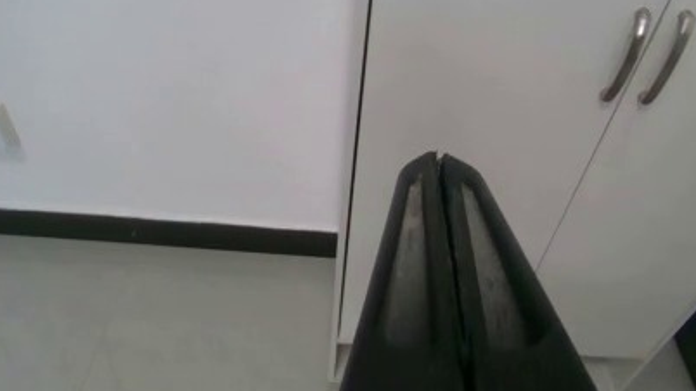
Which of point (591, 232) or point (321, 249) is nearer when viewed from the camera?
point (591, 232)

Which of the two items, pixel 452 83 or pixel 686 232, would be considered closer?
pixel 452 83

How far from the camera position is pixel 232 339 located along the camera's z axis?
97.6 cm

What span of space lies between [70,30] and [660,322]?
2.984ft

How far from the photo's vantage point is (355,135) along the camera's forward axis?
0.523 metres

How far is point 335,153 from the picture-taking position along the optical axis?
0.901m

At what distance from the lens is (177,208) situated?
1.031 metres

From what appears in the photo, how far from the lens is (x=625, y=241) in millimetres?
646

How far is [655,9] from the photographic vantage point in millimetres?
434

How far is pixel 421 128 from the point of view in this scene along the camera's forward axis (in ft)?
1.712

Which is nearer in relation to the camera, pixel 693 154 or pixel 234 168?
pixel 693 154

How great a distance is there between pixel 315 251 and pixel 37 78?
1.732 feet

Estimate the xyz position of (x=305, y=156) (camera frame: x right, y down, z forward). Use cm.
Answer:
(-6.7, -6.4, 92.9)

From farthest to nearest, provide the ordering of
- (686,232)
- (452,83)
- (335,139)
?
1. (335,139)
2. (686,232)
3. (452,83)

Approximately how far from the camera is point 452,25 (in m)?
0.444

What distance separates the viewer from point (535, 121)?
51.7 centimetres

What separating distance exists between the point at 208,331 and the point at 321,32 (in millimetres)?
537

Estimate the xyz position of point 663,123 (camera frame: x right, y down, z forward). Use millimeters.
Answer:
(302, -69, 519)

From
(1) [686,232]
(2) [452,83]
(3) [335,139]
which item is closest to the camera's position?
(2) [452,83]

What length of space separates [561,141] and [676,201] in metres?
0.175

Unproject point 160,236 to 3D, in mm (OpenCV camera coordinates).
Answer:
(-342, 74, 1069)

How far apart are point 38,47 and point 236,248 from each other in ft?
1.506

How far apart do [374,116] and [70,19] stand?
0.501 meters
